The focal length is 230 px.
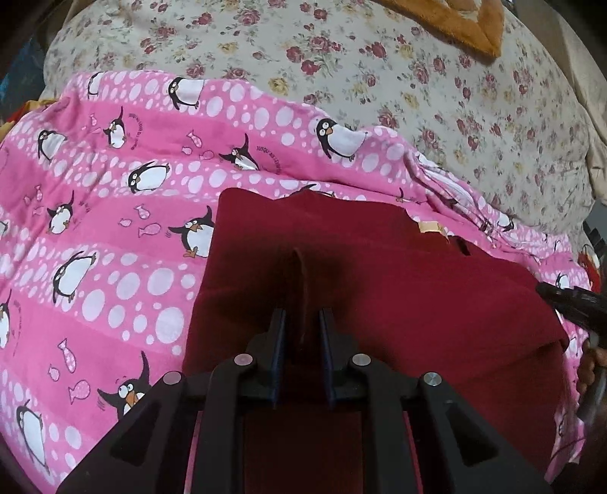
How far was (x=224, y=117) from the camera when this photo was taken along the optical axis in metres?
0.216

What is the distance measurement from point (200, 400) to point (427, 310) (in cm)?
14.7

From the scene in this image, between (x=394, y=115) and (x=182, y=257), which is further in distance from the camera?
(x=394, y=115)

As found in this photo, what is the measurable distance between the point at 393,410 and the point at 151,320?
0.136 meters

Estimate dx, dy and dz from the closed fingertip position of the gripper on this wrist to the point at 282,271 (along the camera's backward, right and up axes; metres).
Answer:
(-0.007, -0.012, 0.025)

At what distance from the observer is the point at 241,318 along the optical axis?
119mm

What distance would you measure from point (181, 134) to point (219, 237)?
17.5 centimetres

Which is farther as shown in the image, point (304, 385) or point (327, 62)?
point (327, 62)

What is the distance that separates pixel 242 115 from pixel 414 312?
0.247 m

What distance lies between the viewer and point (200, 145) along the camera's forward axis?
23.0cm

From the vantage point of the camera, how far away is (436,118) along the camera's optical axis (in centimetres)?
24.4

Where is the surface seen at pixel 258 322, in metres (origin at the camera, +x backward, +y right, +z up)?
(-0.120, -0.024, -0.036)

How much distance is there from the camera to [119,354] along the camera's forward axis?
0.097 meters

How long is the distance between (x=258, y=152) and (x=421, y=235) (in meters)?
0.197

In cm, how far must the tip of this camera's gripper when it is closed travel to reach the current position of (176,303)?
8.1

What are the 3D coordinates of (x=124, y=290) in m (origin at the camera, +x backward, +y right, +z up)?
(-0.123, -0.122, -0.024)

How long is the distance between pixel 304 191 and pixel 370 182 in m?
0.086

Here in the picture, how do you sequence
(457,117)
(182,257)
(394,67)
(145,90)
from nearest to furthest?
(182,257), (145,90), (394,67), (457,117)

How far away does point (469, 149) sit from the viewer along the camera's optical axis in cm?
25.6

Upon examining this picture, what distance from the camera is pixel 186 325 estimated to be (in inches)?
4.87

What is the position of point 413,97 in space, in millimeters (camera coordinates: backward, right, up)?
(-237, 149, 213)

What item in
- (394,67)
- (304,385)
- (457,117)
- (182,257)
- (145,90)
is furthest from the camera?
(457,117)

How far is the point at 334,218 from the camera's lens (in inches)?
7.99

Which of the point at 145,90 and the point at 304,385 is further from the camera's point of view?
the point at 145,90

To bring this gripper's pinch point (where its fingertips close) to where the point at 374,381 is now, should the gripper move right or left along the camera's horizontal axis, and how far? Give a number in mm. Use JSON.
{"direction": "right", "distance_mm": 23}

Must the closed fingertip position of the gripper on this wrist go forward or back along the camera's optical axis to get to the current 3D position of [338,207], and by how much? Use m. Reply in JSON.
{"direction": "forward", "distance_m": 0.085}

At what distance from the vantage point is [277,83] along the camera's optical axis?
223 millimetres
